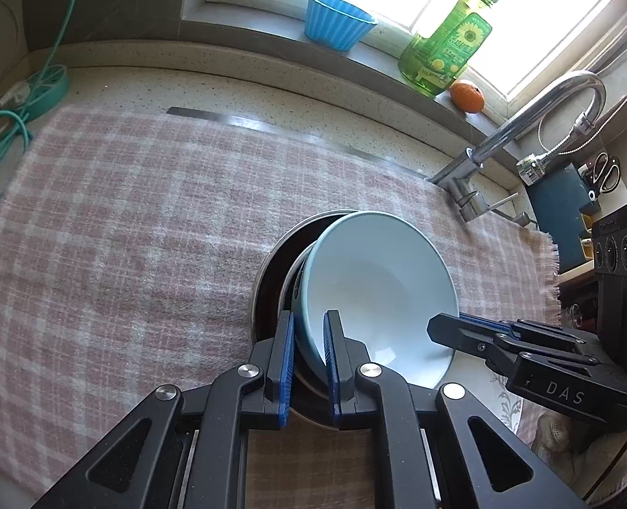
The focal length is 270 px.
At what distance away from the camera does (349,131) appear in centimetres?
38.4

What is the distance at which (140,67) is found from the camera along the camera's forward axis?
0.286 m

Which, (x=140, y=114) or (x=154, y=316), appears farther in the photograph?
(x=140, y=114)

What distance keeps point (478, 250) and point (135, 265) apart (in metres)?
0.423

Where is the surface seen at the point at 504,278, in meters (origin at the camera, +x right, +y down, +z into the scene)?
(0.313, 0.041, 0.362)

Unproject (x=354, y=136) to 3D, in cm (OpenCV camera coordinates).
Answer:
(6.3, -17.9, 38.2)

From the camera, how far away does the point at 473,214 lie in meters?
0.326

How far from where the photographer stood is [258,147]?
270 mm

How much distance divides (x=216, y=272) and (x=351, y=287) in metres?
0.110

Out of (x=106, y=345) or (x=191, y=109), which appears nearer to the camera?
(x=106, y=345)

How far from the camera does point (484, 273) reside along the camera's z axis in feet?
1.124

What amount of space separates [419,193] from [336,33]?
0.264 meters

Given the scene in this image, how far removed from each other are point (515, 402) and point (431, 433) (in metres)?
0.401

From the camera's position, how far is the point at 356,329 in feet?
0.524

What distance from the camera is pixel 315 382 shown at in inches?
4.83

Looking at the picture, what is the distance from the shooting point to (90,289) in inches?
6.31

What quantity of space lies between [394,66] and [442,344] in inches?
17.87

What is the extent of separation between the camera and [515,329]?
147 mm

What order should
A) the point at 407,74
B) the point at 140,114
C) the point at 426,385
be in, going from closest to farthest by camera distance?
1. the point at 426,385
2. the point at 140,114
3. the point at 407,74

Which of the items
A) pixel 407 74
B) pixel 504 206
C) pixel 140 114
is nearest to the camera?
pixel 140 114

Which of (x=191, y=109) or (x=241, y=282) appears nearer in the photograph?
(x=241, y=282)

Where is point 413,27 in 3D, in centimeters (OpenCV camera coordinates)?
(19.4, -43.2, 35.4)

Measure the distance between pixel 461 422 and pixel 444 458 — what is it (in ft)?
0.039
